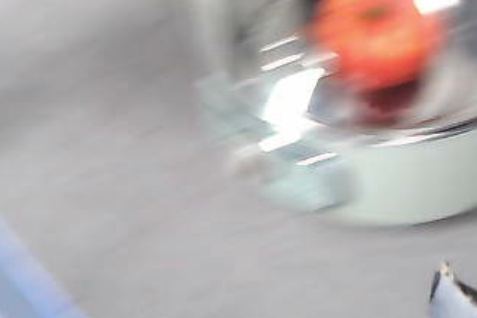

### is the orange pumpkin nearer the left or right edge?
Right

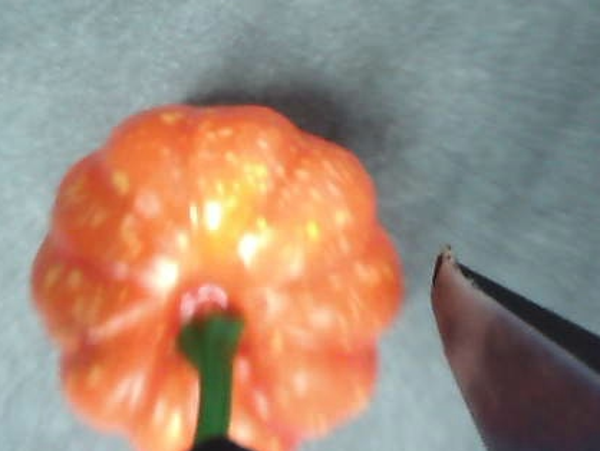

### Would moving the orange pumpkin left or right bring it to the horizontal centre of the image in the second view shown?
Right

